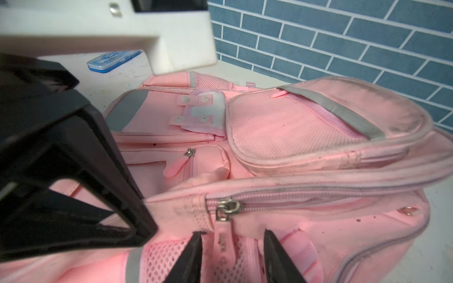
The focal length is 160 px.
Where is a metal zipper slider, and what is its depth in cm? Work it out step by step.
Pixel: (172, 169)
Endpoints: (165, 177), (193, 148)
Size in pixels = sqrt((193 - 165)^2 + (177 - 148)^2) = 40 px
True size ≈ 4.4 cm
Distance from the camera = focal length * true size / size in pixels = 160 * 4.4 / 40 = 17.6 cm
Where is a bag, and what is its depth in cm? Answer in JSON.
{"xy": [313, 160], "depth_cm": 12.7}
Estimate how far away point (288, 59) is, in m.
0.490
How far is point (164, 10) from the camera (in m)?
0.064
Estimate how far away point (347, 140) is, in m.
0.146
